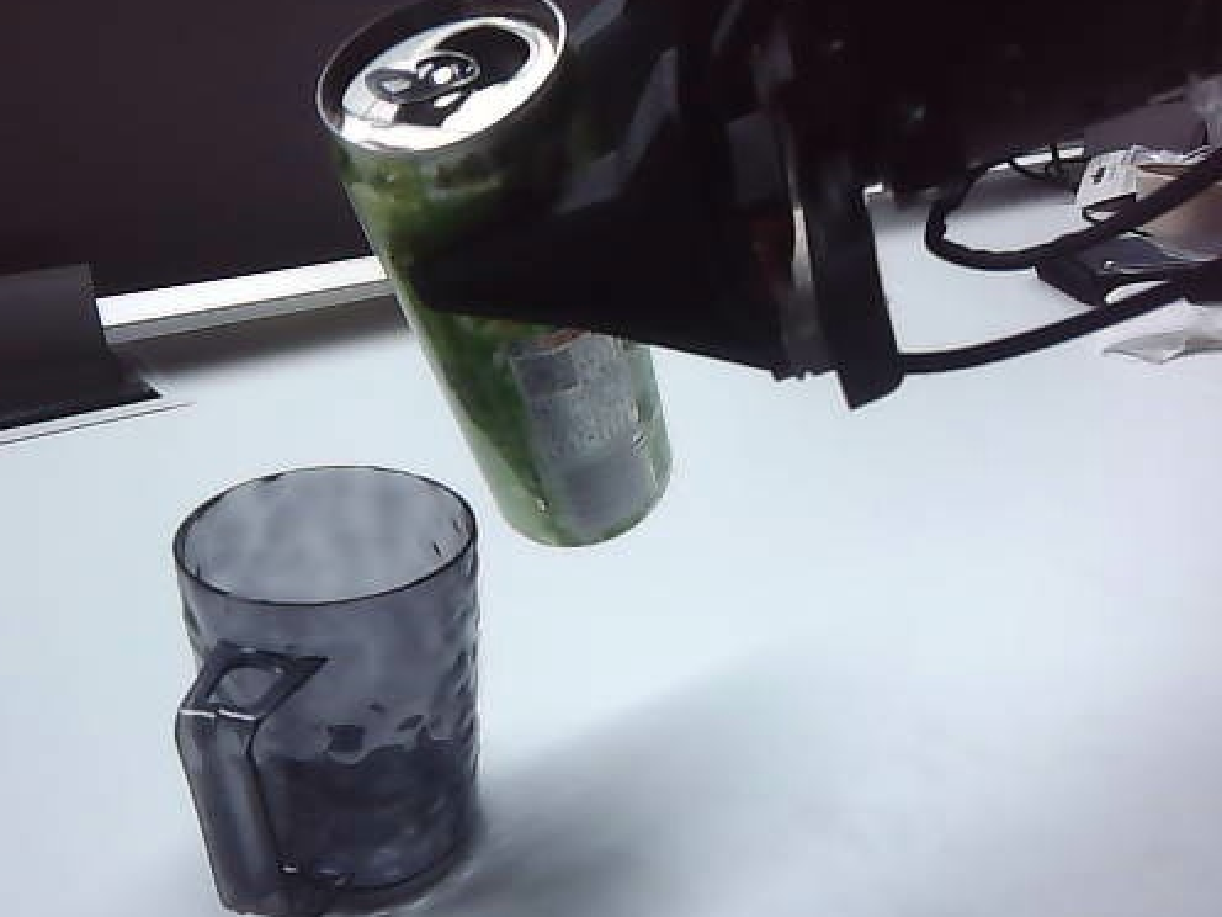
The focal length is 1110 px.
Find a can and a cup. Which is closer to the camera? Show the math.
Can: pixel (449, 107), depth ≈ 21.9 cm
Cup: pixel (328, 725), depth ≈ 26.2 cm
Comparison: 21.9 < 26.2
Closer to the camera: can
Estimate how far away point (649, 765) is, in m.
0.350
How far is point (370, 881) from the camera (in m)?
0.296
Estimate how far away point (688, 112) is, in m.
0.200
